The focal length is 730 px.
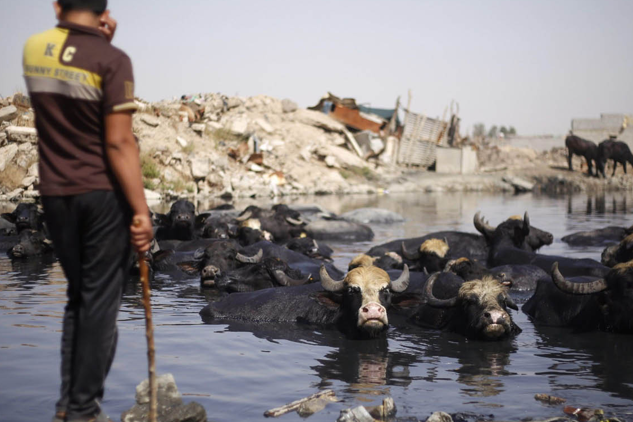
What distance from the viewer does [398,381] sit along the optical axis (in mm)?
5656

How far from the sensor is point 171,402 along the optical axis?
13.8 feet

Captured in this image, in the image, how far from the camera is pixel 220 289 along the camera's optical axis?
32.5ft

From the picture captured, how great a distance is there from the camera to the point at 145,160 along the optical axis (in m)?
31.4

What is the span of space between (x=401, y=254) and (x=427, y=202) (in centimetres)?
1718

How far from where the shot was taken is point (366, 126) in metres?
43.2

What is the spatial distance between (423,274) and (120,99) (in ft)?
20.5

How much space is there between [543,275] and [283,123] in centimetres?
3358

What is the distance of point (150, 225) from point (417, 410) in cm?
234

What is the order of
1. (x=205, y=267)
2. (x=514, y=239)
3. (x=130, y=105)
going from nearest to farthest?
(x=130, y=105)
(x=205, y=267)
(x=514, y=239)

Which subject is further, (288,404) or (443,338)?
(443,338)

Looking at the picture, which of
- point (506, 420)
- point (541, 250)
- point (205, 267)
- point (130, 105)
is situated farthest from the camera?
point (541, 250)

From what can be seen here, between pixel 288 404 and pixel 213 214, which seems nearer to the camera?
pixel 288 404

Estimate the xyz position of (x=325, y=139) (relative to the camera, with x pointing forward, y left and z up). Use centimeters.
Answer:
(4077, -51, 396)

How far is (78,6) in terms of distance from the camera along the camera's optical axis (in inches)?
139

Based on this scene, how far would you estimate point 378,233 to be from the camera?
17493mm

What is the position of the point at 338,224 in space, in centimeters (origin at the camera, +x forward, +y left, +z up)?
(1677, -50, -32)

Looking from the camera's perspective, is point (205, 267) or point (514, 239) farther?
point (514, 239)

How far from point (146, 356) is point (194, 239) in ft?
24.6

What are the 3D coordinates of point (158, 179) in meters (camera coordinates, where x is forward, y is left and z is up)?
(30.44, 6.48, 1.27)

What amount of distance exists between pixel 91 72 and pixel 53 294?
6.50m

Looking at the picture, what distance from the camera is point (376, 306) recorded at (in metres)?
6.76

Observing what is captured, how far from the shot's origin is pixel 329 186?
35.1 metres
